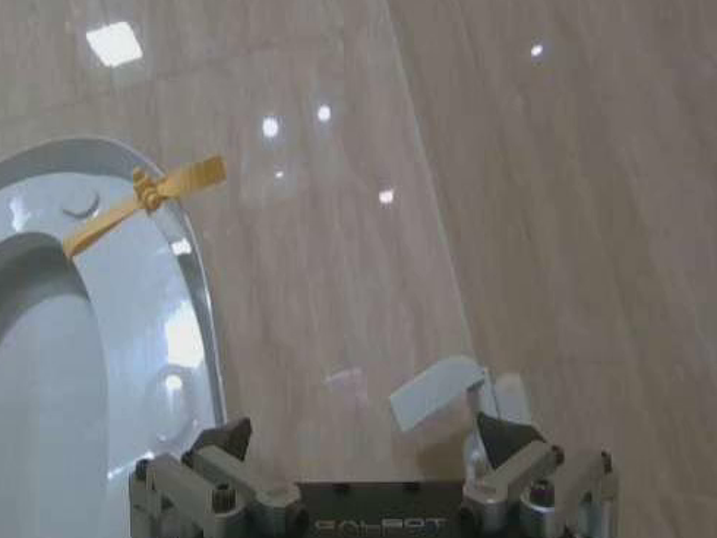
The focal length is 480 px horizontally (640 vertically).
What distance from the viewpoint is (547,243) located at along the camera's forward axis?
435 millimetres

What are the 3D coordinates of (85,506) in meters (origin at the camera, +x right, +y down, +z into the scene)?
(-0.202, 0.132, 0.344)

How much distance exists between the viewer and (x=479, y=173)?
56.1cm

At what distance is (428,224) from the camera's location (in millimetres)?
724

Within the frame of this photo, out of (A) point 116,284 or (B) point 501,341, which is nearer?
(A) point 116,284

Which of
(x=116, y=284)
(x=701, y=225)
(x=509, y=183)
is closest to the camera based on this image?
(x=701, y=225)

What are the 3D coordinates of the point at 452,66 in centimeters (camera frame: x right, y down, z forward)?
(11.4, -18.3, 58.4)

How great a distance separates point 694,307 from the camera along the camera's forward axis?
285 millimetres

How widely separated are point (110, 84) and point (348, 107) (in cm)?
37.5

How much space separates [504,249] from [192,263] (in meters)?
0.330

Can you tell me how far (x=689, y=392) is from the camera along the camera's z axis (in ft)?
0.983

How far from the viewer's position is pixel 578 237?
1.272 ft

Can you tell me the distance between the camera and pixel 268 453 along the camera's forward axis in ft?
2.064

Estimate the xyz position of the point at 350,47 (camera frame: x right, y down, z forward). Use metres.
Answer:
(-0.014, -0.273, 0.793)

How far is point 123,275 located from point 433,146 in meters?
0.466

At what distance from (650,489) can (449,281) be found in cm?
37.7

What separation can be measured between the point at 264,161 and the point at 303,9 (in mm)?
220

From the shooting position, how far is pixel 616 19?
309 mm

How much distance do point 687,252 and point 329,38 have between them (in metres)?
0.629

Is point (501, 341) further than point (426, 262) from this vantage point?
No

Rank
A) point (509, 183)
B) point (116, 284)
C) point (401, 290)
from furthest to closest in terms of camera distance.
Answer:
1. point (401, 290)
2. point (509, 183)
3. point (116, 284)

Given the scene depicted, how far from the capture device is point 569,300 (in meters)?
0.415

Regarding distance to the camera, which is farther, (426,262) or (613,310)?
(426,262)
